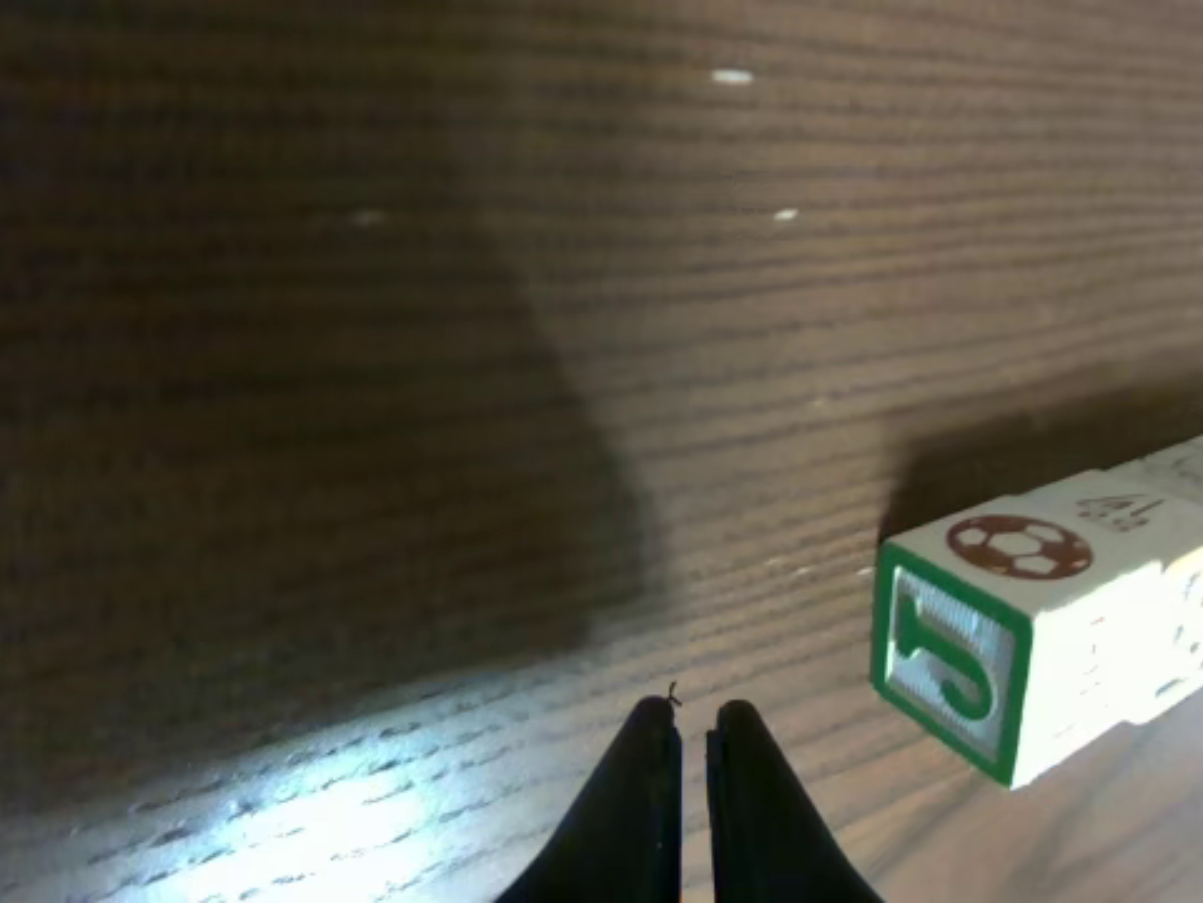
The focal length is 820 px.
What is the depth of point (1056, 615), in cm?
10.9
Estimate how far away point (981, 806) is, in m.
0.174
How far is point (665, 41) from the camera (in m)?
0.089
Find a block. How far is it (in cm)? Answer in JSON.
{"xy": [1076, 598], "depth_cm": 11.1}
